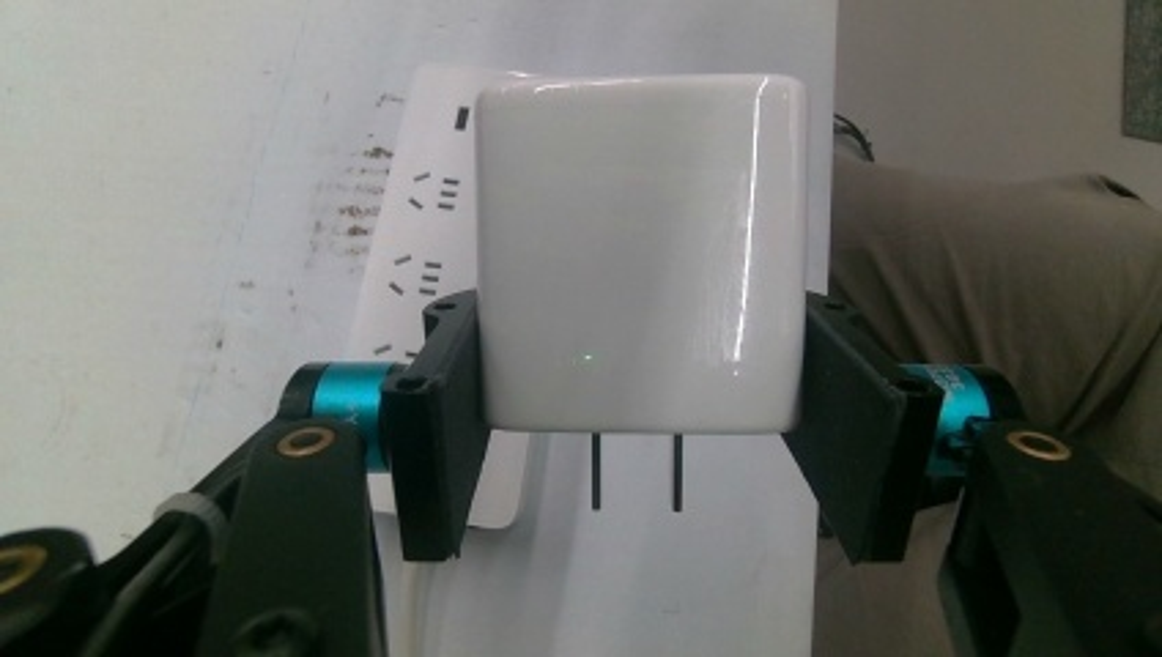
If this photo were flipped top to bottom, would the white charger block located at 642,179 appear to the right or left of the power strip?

Right

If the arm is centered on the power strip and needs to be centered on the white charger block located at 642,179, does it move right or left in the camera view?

Right

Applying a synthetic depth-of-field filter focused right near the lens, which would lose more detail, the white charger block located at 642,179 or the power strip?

The power strip

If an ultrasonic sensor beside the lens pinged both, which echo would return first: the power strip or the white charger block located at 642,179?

The white charger block

